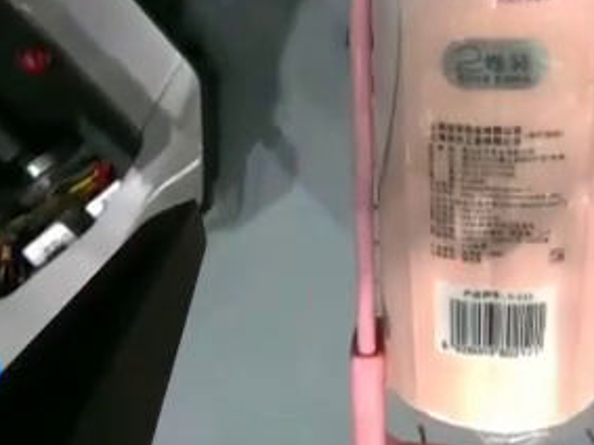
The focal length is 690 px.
Question: Give an estimate of the distance between pixel (93, 24) and the peach tissue pack at (508, 147). In millimetres, please. No need to be exact.
Answer: Roughly 591 millimeters.

Question: Is the peach tissue pack at (508, 147) in front of pixel (334, 55), as seen from the camera? True or false?
Answer: true

Question: Would pixel (93, 24) be farther from the viewpoint than pixel (571, 108)? True or false?
Answer: true

